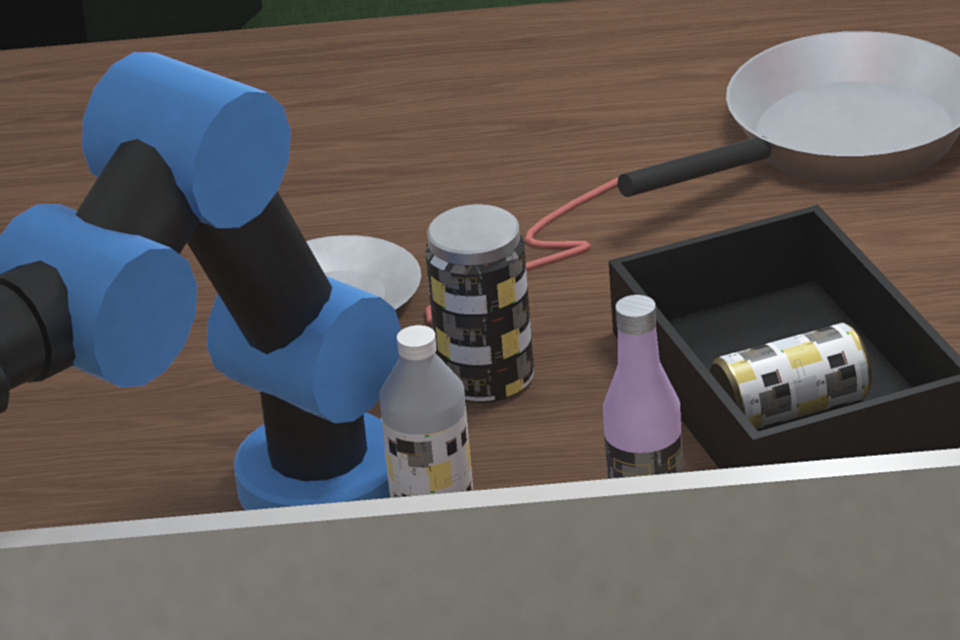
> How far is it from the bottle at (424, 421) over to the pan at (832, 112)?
approximately 2.5 ft
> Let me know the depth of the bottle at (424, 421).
approximately 8.7 ft
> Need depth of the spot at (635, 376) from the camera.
approximately 8.5 ft
